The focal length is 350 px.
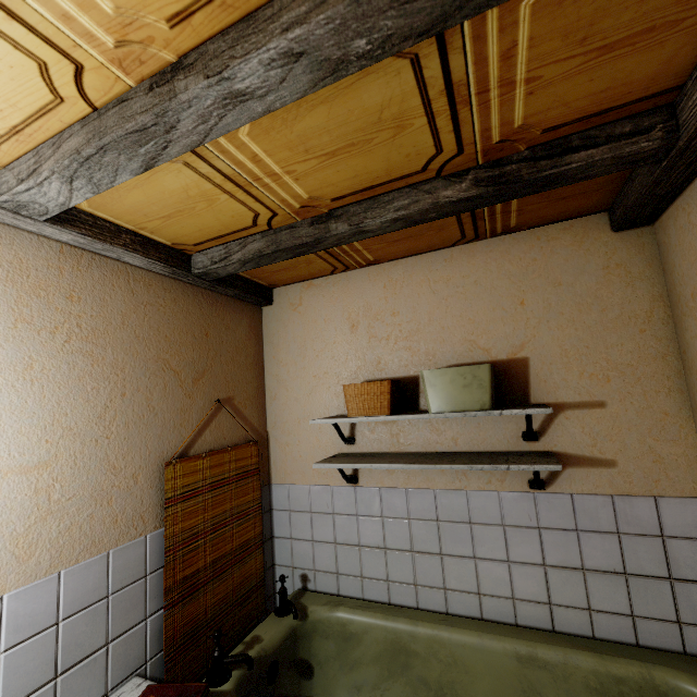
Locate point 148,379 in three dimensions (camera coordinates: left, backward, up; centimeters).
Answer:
(103, -179, -16)

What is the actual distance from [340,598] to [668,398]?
216cm

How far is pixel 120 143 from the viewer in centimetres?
99

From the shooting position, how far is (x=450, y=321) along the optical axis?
214cm

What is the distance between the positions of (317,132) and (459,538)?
2.13m

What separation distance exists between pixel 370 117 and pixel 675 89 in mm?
962

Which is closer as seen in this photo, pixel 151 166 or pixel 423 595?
pixel 151 166

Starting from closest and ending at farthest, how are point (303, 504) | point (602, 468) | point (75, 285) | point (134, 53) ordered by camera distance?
1. point (134, 53)
2. point (75, 285)
3. point (602, 468)
4. point (303, 504)

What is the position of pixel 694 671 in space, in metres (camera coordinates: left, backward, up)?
(-1.47, -1.48, -1.37)

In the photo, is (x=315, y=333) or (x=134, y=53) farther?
(x=315, y=333)

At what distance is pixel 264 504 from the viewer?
2477 millimetres

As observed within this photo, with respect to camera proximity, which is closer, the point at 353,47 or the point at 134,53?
the point at 353,47

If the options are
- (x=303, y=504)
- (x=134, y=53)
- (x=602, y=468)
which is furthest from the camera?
(x=303, y=504)

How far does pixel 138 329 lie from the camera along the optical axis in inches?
69.9

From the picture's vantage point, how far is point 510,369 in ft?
6.51

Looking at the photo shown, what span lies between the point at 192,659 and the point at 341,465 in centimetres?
122

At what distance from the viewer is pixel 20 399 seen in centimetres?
131

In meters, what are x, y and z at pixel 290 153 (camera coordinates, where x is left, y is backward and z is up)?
(0.21, -1.25, 0.70)

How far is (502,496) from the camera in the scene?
6.36 feet

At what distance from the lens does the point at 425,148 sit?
4.18 ft

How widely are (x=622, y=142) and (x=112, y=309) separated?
7.18 ft

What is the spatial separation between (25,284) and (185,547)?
1.43 m

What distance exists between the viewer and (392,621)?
6.51 feet
